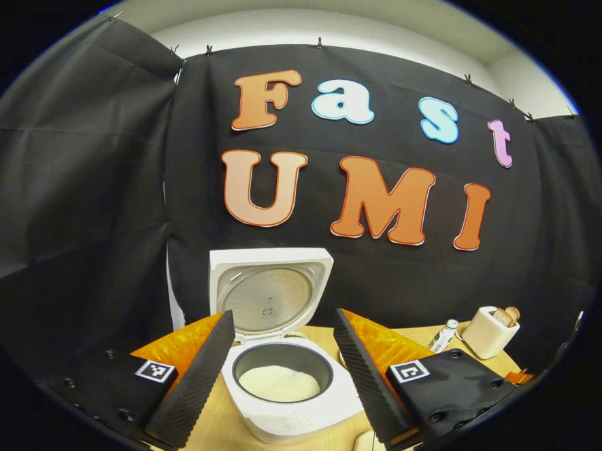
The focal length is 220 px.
Input: Could you estimate how far pixel (375, 261) is from the camera? Report lengths in m.
Output: 0.709
Input: Report the depth value at pixel (240, 140). Report lengths in m.
Output: 0.723
Input: How far away from the viewer does pixel (407, 242) sit? Report lengths in m.
Output: 0.679
Input: What is the depth value of pixel (283, 192)? Report lengths in m.
Output: 0.735
